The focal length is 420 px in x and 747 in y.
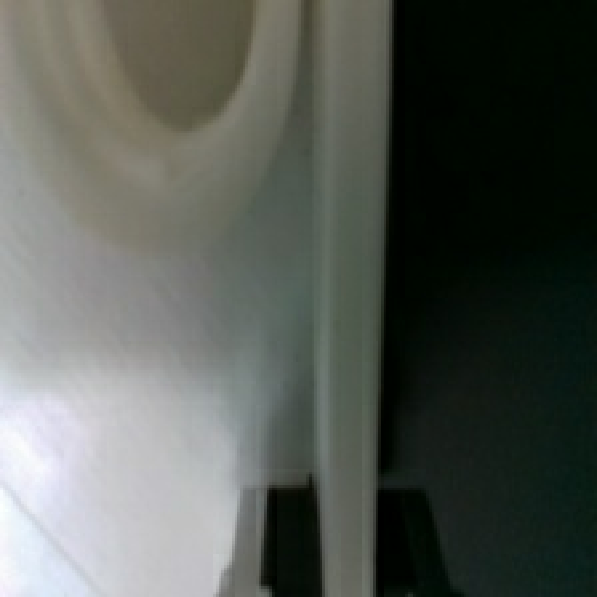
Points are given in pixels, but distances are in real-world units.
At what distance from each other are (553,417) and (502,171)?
0.125 feet

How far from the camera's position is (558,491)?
106mm

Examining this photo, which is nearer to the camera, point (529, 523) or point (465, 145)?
point (465, 145)

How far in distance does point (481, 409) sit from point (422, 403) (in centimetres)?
1.4

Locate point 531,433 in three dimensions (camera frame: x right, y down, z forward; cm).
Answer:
(5.5, 1.9, 10.2)

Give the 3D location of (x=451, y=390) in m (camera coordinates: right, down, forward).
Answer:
(0.035, 0.013, 0.099)

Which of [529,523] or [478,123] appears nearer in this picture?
[478,123]

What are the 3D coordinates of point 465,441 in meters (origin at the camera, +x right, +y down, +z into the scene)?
(0.039, 0.020, 0.102)

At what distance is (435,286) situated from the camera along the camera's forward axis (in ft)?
0.305

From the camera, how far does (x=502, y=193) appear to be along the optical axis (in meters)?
0.089

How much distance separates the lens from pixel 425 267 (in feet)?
0.301

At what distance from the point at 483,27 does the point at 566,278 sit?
0.037m

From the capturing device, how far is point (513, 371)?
98 millimetres

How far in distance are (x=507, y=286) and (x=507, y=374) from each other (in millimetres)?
13

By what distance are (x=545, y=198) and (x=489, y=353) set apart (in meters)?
0.022

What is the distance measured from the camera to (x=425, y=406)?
9.9 cm

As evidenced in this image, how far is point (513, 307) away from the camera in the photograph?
0.095m

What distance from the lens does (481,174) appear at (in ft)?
0.288

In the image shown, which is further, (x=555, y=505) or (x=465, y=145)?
(x=555, y=505)

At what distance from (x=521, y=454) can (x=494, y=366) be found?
0.016m

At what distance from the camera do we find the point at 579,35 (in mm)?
82
